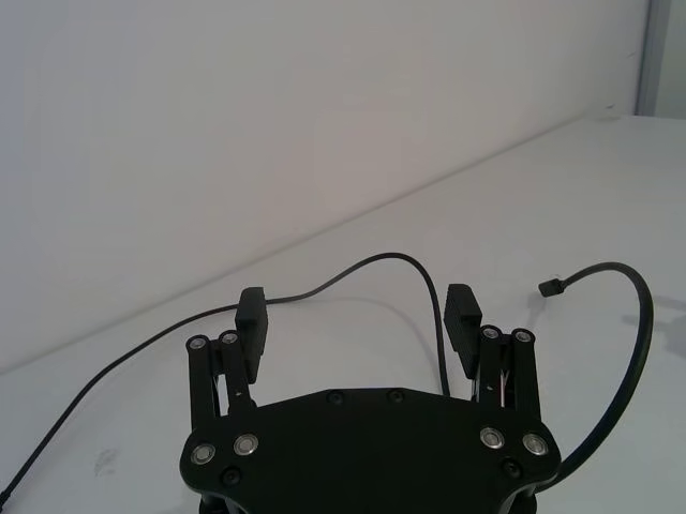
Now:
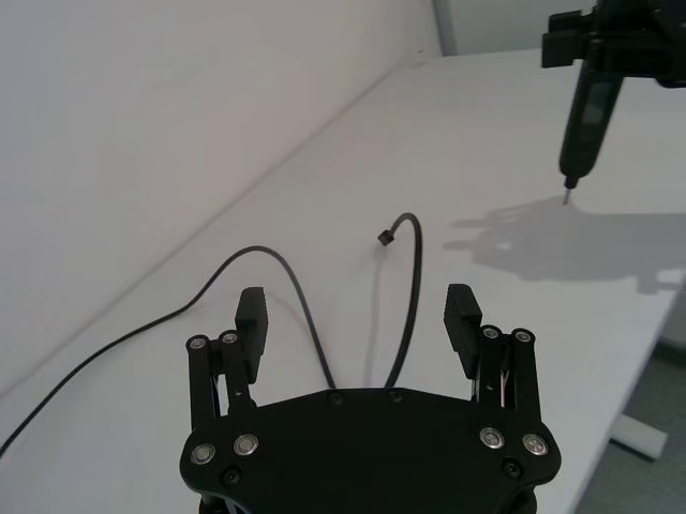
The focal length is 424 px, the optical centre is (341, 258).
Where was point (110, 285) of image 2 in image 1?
[242, 253]
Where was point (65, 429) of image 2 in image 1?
[167, 376]
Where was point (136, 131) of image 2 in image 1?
[313, 112]
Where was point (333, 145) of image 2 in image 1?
[496, 178]
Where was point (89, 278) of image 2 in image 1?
[227, 240]
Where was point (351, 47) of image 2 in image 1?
[540, 84]
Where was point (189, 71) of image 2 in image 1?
[378, 68]
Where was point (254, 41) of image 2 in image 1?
[448, 54]
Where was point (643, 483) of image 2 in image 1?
out of view
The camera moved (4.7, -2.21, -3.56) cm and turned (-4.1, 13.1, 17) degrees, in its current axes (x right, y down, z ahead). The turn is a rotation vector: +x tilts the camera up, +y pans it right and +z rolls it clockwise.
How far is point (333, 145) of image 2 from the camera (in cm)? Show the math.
Match in image 1: (496, 178)
Lens distortion: small
With the camera's turn undone = (496, 178) rotated by (4.1, -13.1, -17) degrees = (363, 124)
Disparity in x = 363 − 333 = 30 px
Pixels from centre = 363 − 341 = 22 px
Depth = (focal length × move right − pixels from centre × move ahead) ÷ disparity = (424 × 4.7 − 22 × (-3.56)) ÷ 30 = (1992.8 − (-78.32)) ÷ 30 = 2071.12 ÷ 30 = 69.0 cm
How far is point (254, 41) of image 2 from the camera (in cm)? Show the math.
Match in image 1: (448, 54)
Lens distortion: small
With the camera's turn undone = (448, 54) rotated by (4.1, -13.1, -17) degrees = (283, 10)
Disparity in y = 10 − 41 = -31 px
Pixels from centre = 10 − 258 = -248 px
Depth = (focal length × move down − pixels from centre × move ahead) ÷ disparity = (424 × (-2.21) − (-248) × (-3.56)) ÷ (-31) = (-937.04 − 882.88) ÷ (-31) = -1819.92 ÷ (-31) = 58.7 cm
